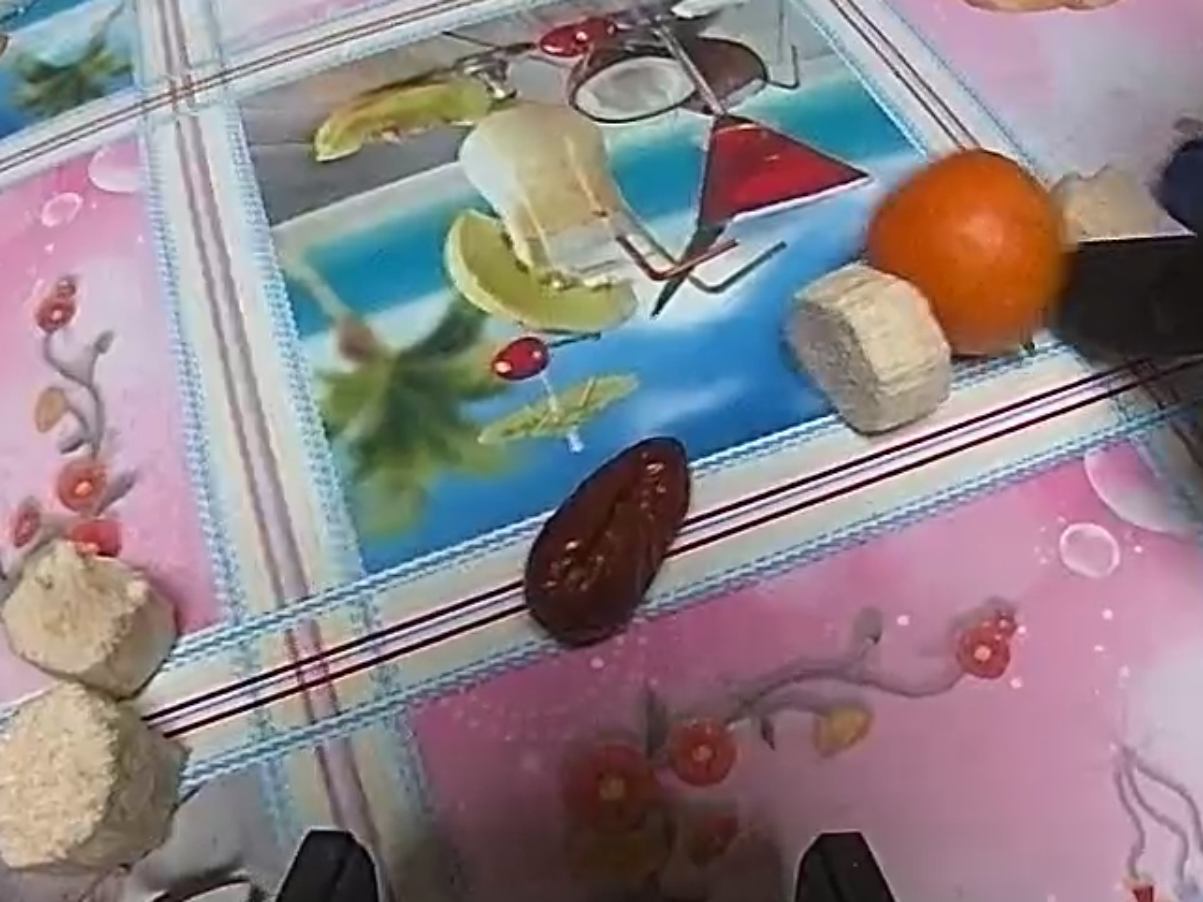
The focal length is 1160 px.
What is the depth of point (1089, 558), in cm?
16.2
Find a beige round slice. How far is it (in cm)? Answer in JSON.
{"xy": [85, 785], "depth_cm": 13.8}
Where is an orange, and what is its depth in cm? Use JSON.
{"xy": [977, 236], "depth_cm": 15.8}
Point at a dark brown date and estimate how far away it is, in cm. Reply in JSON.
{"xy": [603, 539], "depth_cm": 15.4}
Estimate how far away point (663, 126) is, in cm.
21.4
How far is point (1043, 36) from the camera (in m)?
0.23
